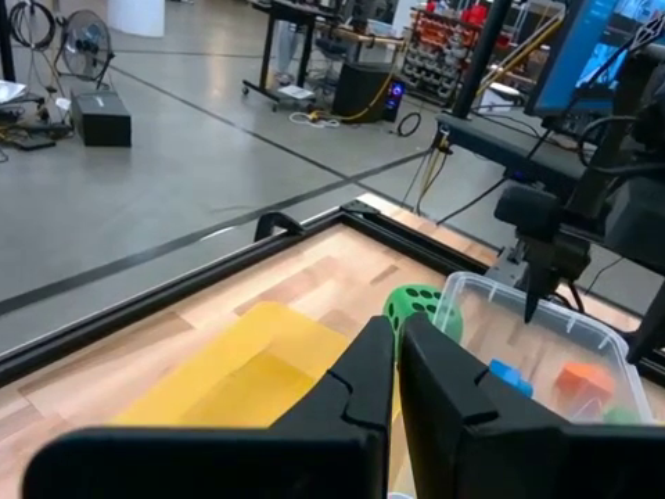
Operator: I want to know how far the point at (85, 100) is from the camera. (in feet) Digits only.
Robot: 10.3
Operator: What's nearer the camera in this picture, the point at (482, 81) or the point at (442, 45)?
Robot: point at (482, 81)
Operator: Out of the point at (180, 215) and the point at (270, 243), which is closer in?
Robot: point at (270, 243)
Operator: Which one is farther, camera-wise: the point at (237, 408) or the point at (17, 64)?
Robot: point at (17, 64)
